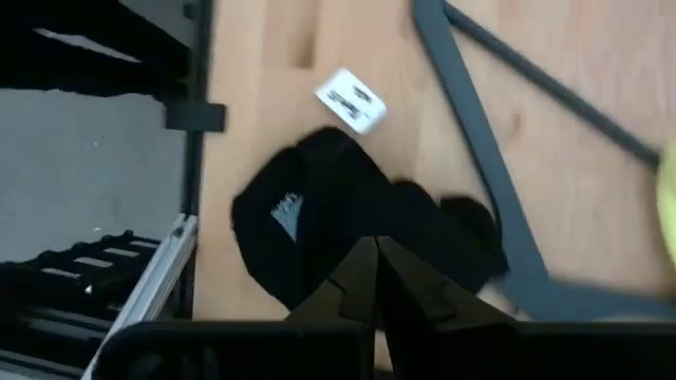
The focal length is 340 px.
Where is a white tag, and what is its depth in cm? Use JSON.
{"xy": [352, 100], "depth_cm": 27.5}
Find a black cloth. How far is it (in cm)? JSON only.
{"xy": [349, 228], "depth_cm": 22.6}
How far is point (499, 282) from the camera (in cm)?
26.7
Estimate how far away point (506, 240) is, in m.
0.264
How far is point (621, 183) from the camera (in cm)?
25.2
